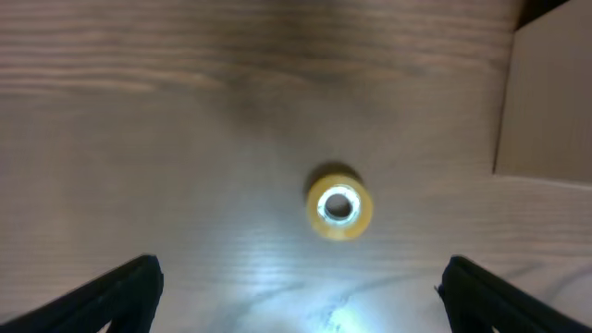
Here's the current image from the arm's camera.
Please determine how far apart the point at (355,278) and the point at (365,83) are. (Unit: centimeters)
The distance from the point at (355,278) to the point at (365,83) is 17.9 centimeters.

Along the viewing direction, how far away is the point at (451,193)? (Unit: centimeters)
The range from the camera to the point at (451,193) is 27.8 centimeters.

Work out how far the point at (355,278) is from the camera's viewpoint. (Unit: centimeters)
The z-distance from the camera to the point at (355,278) is 27.7 centimeters.

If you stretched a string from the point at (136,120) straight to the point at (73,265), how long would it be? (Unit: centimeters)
Straight-line distance, the point at (136,120) to the point at (73,265): 14.2 centimeters.

